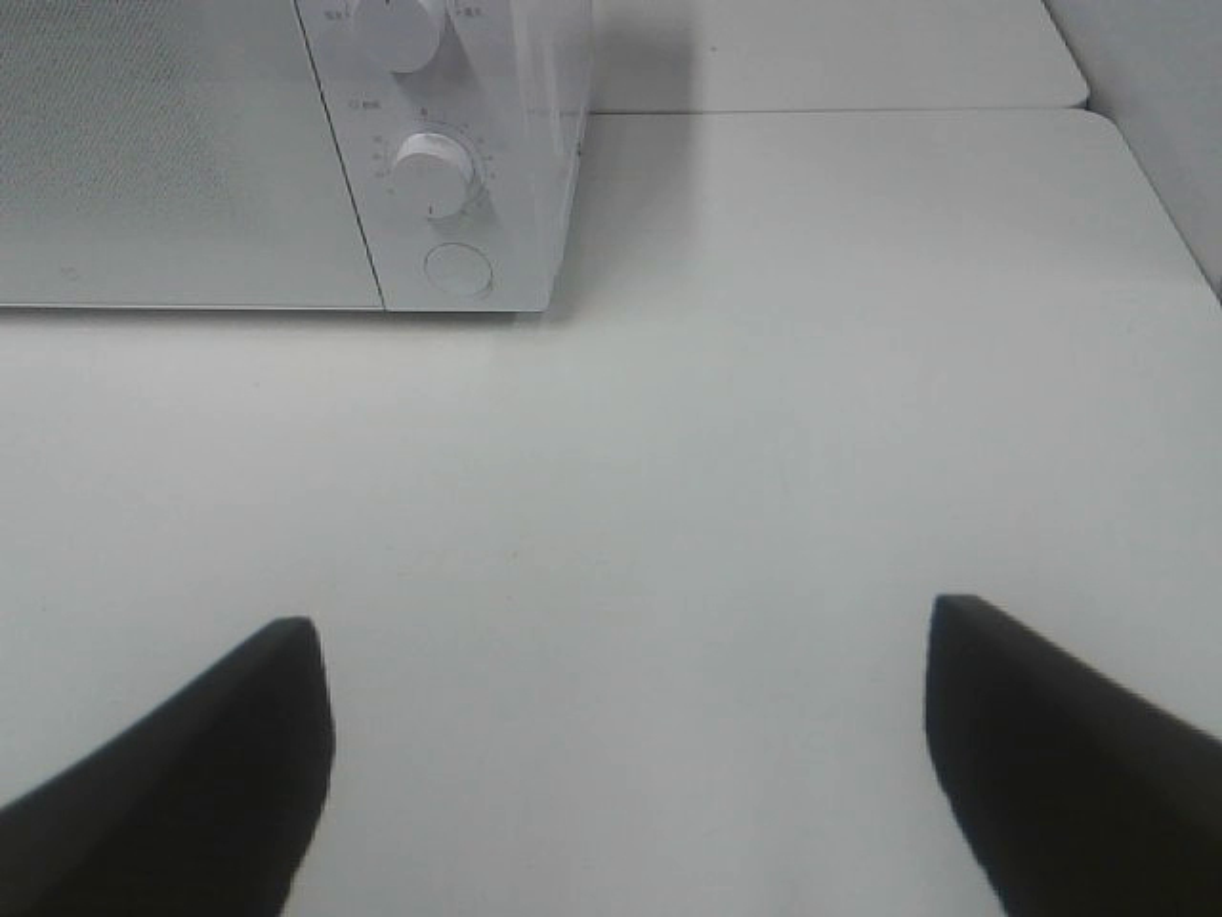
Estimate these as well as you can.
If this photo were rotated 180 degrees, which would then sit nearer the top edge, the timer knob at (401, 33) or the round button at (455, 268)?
the round button

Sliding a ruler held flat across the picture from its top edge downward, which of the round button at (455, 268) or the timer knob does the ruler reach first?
the timer knob

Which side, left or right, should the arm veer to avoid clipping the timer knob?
right

